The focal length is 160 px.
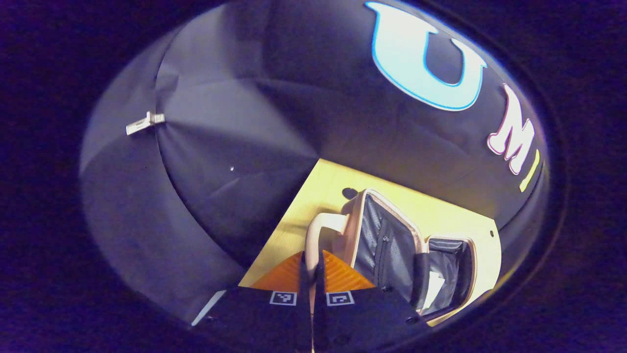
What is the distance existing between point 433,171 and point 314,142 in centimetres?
39.4

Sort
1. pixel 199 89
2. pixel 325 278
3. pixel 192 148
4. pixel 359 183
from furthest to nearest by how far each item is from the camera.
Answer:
pixel 359 183 > pixel 192 148 > pixel 199 89 > pixel 325 278

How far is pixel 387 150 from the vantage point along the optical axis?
39.3cm

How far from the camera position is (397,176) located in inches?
18.30

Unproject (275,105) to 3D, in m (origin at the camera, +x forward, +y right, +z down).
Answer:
(0.353, -0.098, -0.218)

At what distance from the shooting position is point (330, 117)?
36.1 cm

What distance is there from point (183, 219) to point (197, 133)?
0.260m

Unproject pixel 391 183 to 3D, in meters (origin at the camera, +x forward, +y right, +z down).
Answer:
(0.495, 0.272, 0.011)

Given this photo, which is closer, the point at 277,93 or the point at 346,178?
the point at 277,93

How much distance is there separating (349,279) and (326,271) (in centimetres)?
2.0

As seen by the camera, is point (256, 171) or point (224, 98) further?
point (256, 171)

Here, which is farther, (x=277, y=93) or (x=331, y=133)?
(x=331, y=133)

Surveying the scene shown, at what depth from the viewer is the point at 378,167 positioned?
463 millimetres

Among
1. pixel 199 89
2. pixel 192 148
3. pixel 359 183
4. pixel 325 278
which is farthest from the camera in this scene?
pixel 359 183

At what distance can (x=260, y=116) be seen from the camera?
1.194ft

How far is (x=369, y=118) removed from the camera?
1.086 feet

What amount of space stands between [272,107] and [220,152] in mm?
204

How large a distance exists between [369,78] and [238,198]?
1.655 feet

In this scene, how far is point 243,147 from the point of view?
40.3 centimetres

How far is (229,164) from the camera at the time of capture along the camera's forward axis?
1.375 ft

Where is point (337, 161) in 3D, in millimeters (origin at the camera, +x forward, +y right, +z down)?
(499, 80, -69)

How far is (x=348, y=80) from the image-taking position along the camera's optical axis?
0.855ft

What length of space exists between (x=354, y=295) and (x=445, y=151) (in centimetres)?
45.6
